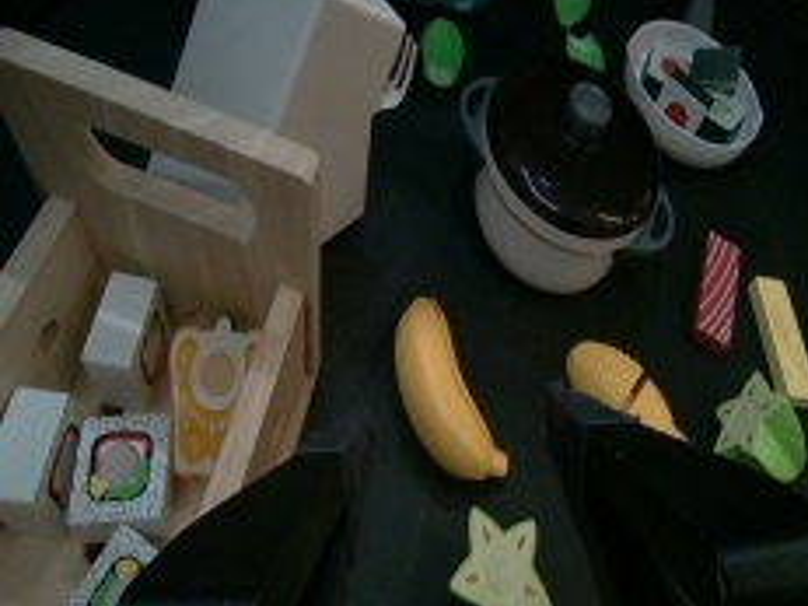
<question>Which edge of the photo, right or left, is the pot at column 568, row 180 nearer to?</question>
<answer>Right.</answer>
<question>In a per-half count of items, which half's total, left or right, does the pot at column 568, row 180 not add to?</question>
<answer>Left.</answer>
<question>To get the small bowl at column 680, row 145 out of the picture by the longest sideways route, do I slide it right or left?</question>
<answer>Left.</answer>
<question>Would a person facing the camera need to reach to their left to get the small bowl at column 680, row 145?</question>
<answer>Yes.</answer>
